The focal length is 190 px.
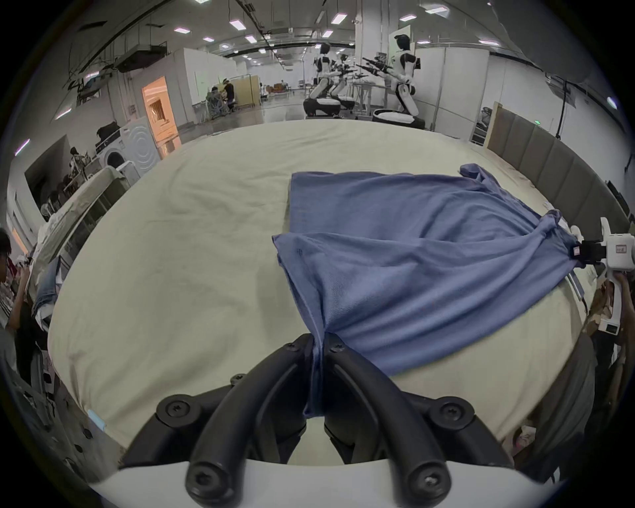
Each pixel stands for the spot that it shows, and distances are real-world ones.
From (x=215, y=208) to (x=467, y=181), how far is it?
0.557m

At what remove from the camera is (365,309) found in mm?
150

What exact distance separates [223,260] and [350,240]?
6.11 inches

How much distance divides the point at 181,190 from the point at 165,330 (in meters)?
0.343

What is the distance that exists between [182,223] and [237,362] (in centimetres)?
25.6

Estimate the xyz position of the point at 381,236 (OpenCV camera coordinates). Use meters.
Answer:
(0.080, -0.023, 0.225)

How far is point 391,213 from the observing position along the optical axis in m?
0.252

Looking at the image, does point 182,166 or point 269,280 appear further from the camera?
point 182,166

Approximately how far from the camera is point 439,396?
0.114 meters

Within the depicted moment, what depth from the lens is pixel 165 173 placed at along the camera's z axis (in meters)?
0.462

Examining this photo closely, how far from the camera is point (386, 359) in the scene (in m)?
0.137

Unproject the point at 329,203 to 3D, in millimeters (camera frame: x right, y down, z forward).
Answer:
(17, -74, 264)

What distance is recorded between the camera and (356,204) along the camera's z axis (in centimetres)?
26.3

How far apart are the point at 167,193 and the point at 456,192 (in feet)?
2.154

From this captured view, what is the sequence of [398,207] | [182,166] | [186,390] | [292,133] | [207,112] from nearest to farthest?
[186,390] → [398,207] → [182,166] → [292,133] → [207,112]

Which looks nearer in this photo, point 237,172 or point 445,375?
point 445,375

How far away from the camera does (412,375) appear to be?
133 millimetres

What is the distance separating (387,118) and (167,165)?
2.477 m

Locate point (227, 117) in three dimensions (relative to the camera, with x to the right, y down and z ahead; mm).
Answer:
(-2864, -4343, 4444)

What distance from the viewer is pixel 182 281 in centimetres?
19.5

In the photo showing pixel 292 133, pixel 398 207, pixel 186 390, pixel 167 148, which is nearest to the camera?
pixel 186 390

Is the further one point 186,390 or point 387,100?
point 387,100

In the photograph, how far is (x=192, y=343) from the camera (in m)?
0.148
